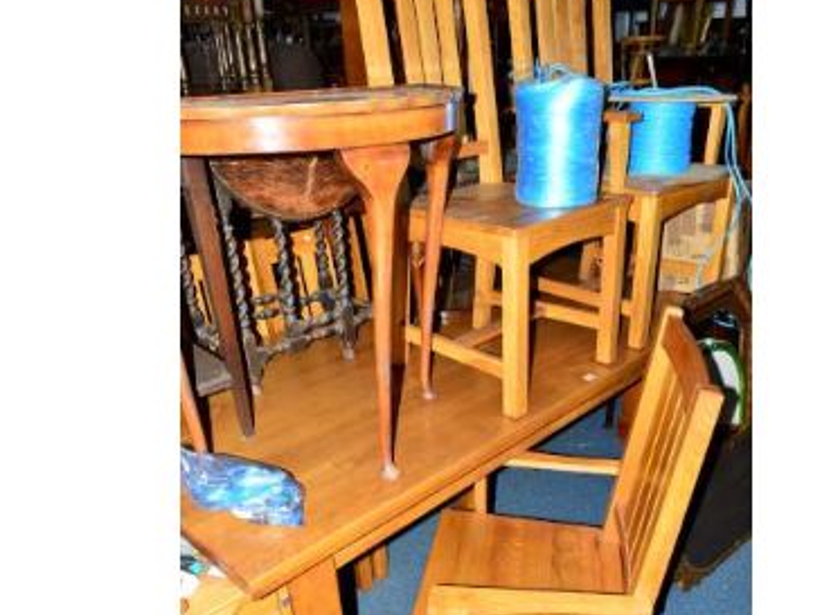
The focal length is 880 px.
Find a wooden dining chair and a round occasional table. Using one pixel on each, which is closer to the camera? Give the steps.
Wooden dining chair: pixel (564, 584), depth ≈ 163.8 cm
Round occasional table: pixel (374, 176), depth ≈ 142.8 cm
Comparison: 142.8 < 163.8
Answer: round occasional table
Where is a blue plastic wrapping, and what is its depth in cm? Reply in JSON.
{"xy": [242, 487], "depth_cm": 156.6}
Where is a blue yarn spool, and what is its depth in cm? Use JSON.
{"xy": [559, 138], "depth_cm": 182.8}
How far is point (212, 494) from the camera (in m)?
1.571
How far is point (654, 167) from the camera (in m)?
2.329
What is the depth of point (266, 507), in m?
1.532
